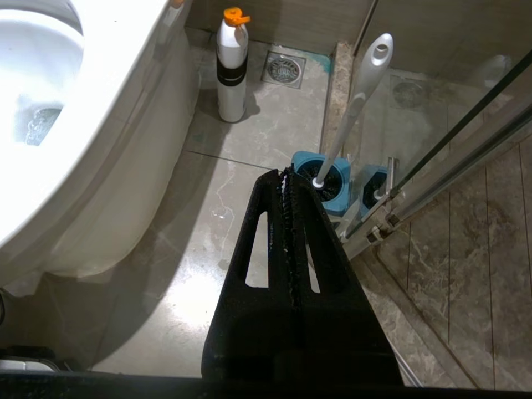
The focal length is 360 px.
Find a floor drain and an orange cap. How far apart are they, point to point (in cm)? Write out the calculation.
Floor drain: at (282, 71), depth ≈ 90.3 cm
Orange cap: at (234, 17), depth ≈ 59.1 cm
Gap across the image ≈ 11.5 cm
Depth gap = 90.3 - 59.1 = 31.2 cm
Straight-line distance = √(gap across the image² + depth gap²) = √(11.5² + 31.2²) = 33.3 cm
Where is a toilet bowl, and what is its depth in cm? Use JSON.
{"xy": [44, 86], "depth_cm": 54.8}
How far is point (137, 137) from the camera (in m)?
0.56
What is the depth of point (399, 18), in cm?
75.9
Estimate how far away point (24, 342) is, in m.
0.65
